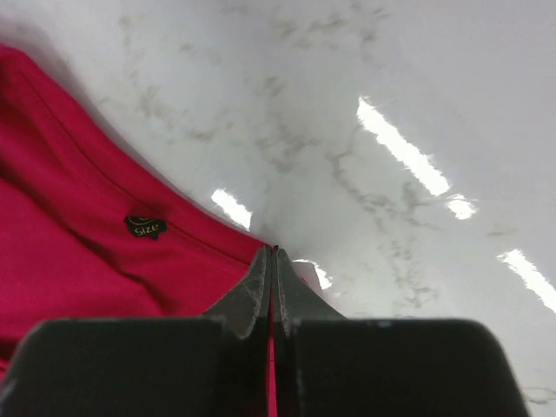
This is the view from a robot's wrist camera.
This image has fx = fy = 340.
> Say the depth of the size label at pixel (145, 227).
The size label at pixel (145, 227) has a depth from the camera of 148 millimeters.
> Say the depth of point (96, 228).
Point (96, 228) has a depth from the camera of 154 millimeters.
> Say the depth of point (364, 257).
Point (364, 257) has a depth from the camera of 149 millimeters.
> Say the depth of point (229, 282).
Point (229, 282) has a depth from the camera of 158 millimeters.
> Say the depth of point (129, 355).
Point (129, 355) has a depth from the camera of 32 millimeters.
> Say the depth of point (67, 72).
Point (67, 72) has a depth from the camera of 133 millimeters.
